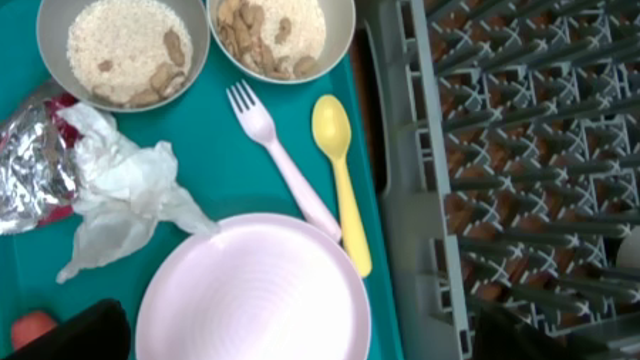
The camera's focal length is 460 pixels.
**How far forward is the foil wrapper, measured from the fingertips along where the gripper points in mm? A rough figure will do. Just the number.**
208

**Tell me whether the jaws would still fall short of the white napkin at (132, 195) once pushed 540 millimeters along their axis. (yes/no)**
no

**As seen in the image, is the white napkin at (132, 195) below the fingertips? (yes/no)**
no

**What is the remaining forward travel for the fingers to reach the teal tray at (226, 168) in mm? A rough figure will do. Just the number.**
273

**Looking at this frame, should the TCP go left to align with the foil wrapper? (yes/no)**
yes

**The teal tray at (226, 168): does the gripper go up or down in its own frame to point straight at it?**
down

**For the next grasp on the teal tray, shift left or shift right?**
left

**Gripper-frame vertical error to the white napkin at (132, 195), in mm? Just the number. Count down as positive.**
102

